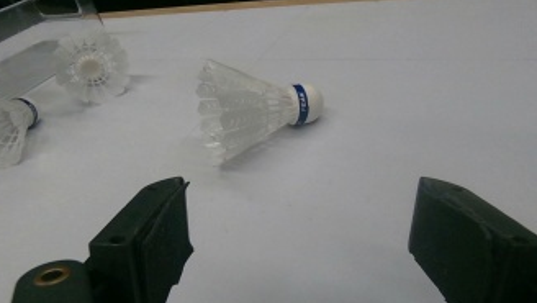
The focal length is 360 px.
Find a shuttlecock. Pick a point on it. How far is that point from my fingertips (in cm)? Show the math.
Where the fingertips would meet: at (299, 212), depth: about 11.2 cm
Shuttlecock: at (92, 76), depth: about 32.0 cm
Forward = object depth - fingertip depth = 32.0 - 11.2 = 20.8 cm
Right of the fingertips: about -17.0 cm
Down from the fingertips: about -11.1 cm
Distance = sqrt(forward^2 + right^2 + down^2) = sqrt(20.8^2 + (-17.0)^2 + (-11.1)^2) = 29.1 cm
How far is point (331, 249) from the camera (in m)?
0.162
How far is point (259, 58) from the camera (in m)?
0.339
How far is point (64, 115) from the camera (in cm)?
32.0
